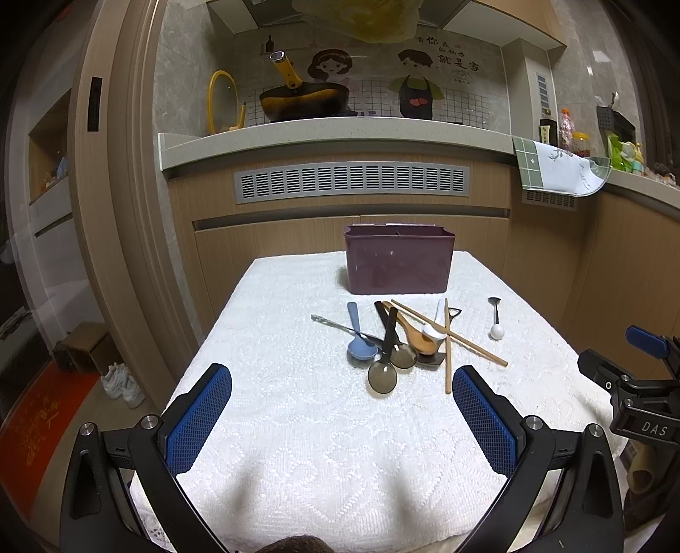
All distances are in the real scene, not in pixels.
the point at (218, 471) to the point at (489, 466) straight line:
23.5 cm.
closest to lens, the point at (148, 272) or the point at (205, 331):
The point at (148, 272).
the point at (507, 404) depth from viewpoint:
7.2 cm.
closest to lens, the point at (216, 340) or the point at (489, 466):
The point at (489, 466).
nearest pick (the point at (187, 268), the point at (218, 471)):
The point at (218, 471).
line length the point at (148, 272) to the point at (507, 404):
69.9 cm.
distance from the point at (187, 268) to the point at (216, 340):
43.3 cm.
